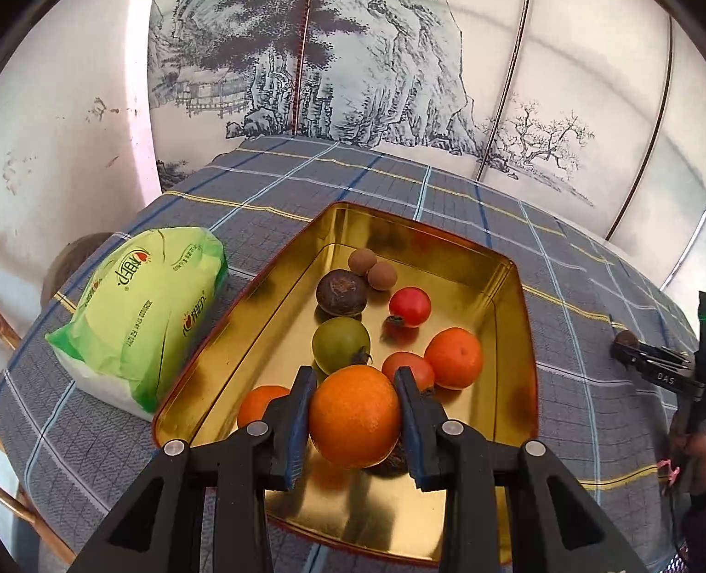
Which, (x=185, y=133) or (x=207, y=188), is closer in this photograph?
(x=207, y=188)

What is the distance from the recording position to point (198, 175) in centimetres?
38.3

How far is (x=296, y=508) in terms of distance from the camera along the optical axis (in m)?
0.11

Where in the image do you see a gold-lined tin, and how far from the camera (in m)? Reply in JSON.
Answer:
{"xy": [514, 339], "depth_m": 0.179}

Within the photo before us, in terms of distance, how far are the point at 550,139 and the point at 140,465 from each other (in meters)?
0.90

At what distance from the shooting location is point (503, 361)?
0.18 m

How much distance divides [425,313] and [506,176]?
639 millimetres

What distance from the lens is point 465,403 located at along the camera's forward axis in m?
0.17

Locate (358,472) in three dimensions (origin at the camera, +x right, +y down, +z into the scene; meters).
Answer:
(0.003, 0.102, 0.132)

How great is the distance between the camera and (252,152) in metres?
0.48

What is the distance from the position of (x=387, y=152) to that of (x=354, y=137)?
3.56 inches

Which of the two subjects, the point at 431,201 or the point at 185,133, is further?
the point at 185,133

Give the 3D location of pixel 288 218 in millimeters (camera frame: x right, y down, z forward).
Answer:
(-72, -77, 307)

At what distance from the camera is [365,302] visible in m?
0.21

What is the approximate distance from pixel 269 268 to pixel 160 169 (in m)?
0.88

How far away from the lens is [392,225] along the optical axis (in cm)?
24.4

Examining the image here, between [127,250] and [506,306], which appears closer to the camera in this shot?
[127,250]

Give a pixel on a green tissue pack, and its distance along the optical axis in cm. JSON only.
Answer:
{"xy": [137, 321], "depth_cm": 11.9}

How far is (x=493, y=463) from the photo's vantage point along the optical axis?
0.196 ft
